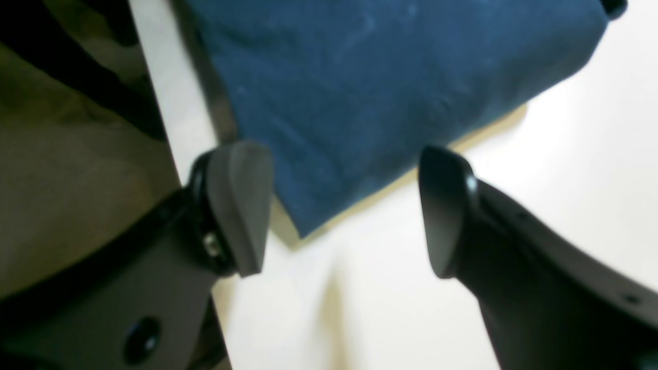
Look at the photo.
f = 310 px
Q: Camera-to-surface at (410, 338) range?
Options: 16.9 cm | 9.4 cm
A: 16.9 cm
Q: Say the depth of the surface at (584, 159).
Options: 10.5 cm | 17.2 cm | 6.4 cm
A: 17.2 cm
Q: 40 cm: is the surface at (433, 82) farther than that from the camera?
Options: Yes | No
A: No
Q: Is the surface at (435, 334) at less than 12 cm from the camera?
Options: No | Yes
A: No
Q: the surface at (86, 230) vs the surface at (361, 184), which is further away
Options: the surface at (86, 230) | the surface at (361, 184)
A: the surface at (86, 230)
Q: Is the surface at (61, 154) less than 80 cm away from where the picture was taken?
Options: No | Yes
A: No
Q: So how far is the surface at (86, 230) from the surface at (433, 82)?
Options: 121.6 cm | 71.3 cm
A: 121.6 cm
